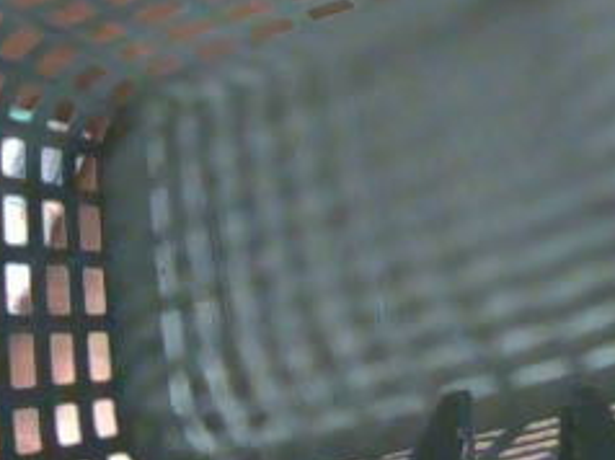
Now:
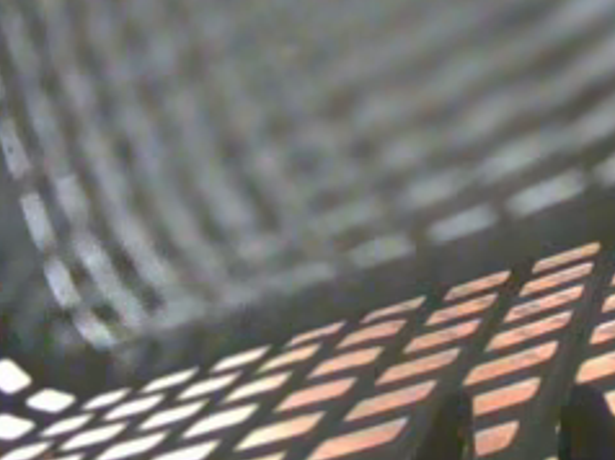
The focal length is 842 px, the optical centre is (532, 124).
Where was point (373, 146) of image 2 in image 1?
[475, 297]
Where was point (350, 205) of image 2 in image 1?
[448, 346]
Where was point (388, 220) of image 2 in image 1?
[479, 363]
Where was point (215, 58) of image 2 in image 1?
[353, 213]
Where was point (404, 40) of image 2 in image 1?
[512, 216]
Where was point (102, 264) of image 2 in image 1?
[220, 379]
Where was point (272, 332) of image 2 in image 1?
[364, 452]
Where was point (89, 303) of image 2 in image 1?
[201, 413]
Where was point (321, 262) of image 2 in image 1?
[415, 395]
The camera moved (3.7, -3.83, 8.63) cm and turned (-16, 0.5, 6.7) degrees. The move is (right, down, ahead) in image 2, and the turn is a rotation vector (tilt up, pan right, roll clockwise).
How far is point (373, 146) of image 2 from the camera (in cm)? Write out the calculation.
Match in image 1: (475, 297)
Lens distortion: small
With the camera's turn undone = (475, 297) rotated by (16, -0.5, -6.7) degrees = (475, 66)
Shift in x = 475 − 373 = 102 px
Pixels from centre = 475 − 532 = -57 px
Depth = (focal length × move right − pixels from centre × move ahead) ÷ shift = (842 × 3.7 − (-57) × 8.63) ÷ 102 = (3115.4 − (-491.91)) ÷ 102 = 3607.31 ÷ 102 = 35.4 cm
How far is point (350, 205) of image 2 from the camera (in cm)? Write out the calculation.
Match in image 1: (448, 346)
Lens distortion: small
With the camera's turn undone = (448, 346) rotated by (16, -0.5, -6.7) degrees = (456, 115)
Shift in x = 456 − 350 = 106 px
Pixels from centre = 456 − 532 = -76 px
Depth = (focal length × move right − pixels from centre × move ahead) ÷ shift = (842 × 3.7 − (-76) × 8.63) ÷ 106 = (3115.4 − (-655.88)) ÷ 106 = 3771.28 ÷ 106 = 35.6 cm
